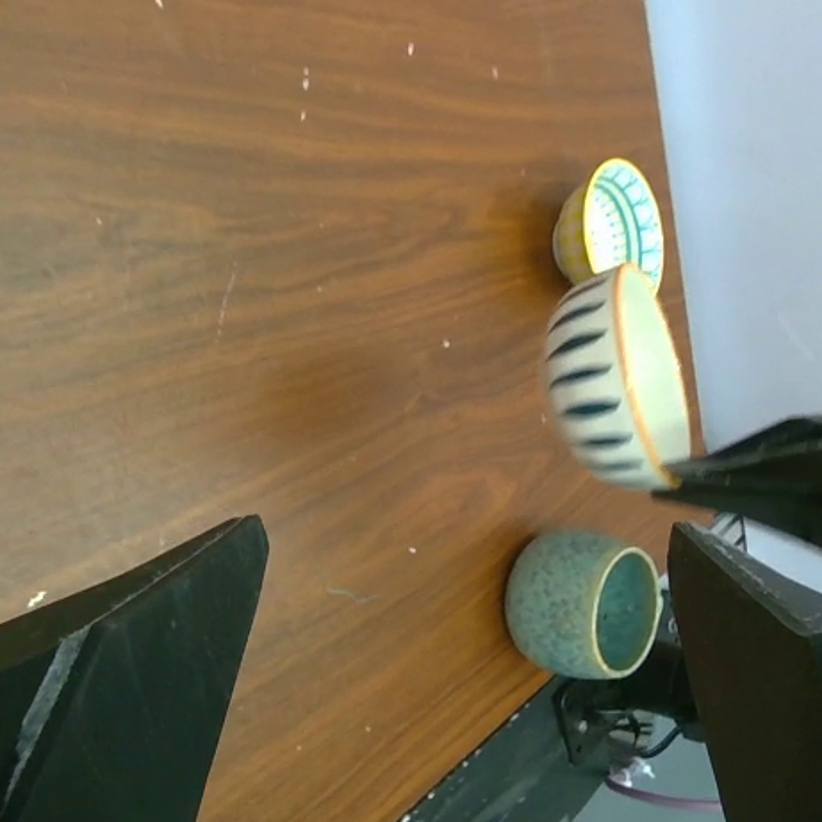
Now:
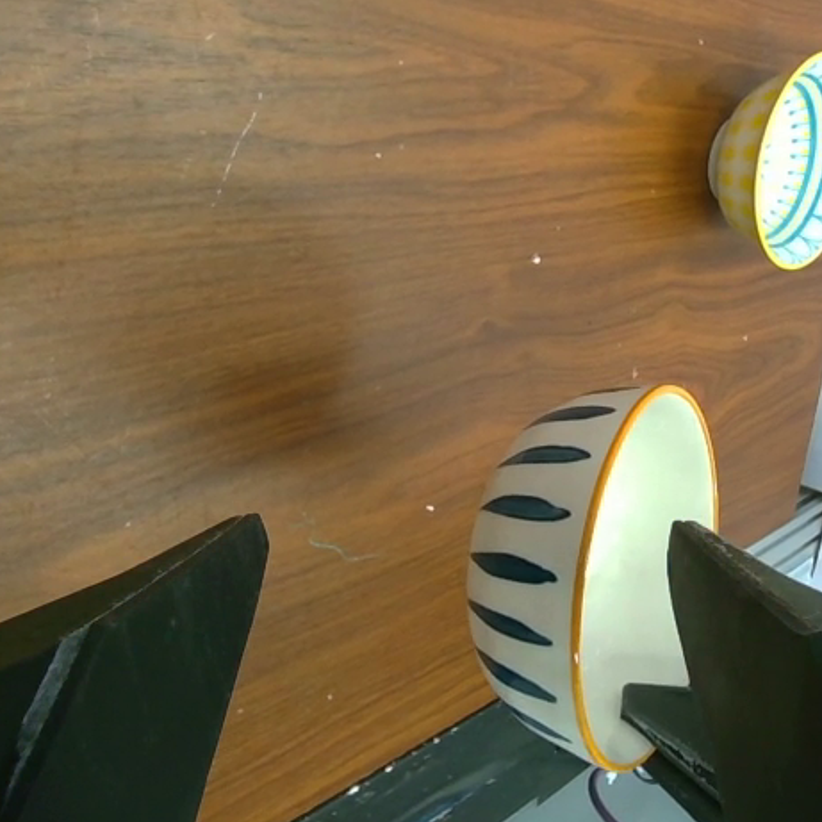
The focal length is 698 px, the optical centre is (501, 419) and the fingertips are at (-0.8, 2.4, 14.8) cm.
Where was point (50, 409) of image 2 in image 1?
[128, 504]
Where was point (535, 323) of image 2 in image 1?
[457, 391]
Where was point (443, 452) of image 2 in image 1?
[412, 502]
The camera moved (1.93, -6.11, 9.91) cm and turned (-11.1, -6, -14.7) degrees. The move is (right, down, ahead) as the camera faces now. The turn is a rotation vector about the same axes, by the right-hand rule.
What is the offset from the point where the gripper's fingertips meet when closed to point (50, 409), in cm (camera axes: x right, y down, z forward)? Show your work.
Same point in image 1: (128, 504)
Lens distortion: small
Without the rotation = (128, 504) rotated by (11.1, 6, 14.7) degrees = (222, 284)
Shift in x = 222 − 50 = 172 px
Pixels from centre = 222 − 501 = -279 px
Depth = (focal length × move right − pixels from centre × move ahead) ÷ shift = (698 × 1.93 − (-279) × 9.91) ÷ 172 = (1347.14 − (-2764.89)) ÷ 172 = 4112.03 ÷ 172 = 23.9 cm
Right of the camera ≈ -15.7 cm
Down from the camera ≈ -0.4 cm
From the fingertips = (right, down, depth) − fingertips = (-15.7, -0.4, 23.9) − (-0.8, 2.4, 14.8) = (-14.9, -2.8, 9.1) cm
Would closing now pinch that exact spot? no
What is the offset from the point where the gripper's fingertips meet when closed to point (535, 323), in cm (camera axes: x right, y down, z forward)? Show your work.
Same point in image 1: (457, 391)
Lens distortion: small
Without the rotation = (457, 391) rotated by (11.1, 6, 14.7) degrees = (556, 253)
Shift in y = 253 − 323 = -70 px
Pixels from centre = 253 − 419 = -166 px
Depth = (focal length × move down − pixels from centre × move ahead) ÷ shift = (698 × (-6.11) − (-166) × 9.91) ÷ (-70) = (-4264.78 − (-1645.06)) ÷ (-70) = -2619.72 ÷ (-70) = 37.4 cm
Right of the camera = (x − centre x) × depth ÷ focal length = (535 − 501) × 37.4 ÷ 698 = 1.8 cm
Down from the camera = (y − centre y) × depth ÷ focal length = (323 − 419) × 37.4 ÷ 698 = -5.1 cm
From the fingertips = (right, down, depth) − fingertips = (1.8, -5.1, 37.4) − (-0.8, 2.4, 14.8) = (2.6, -7.5, 22.6) cm
Would closing now pinch that exact spot? no
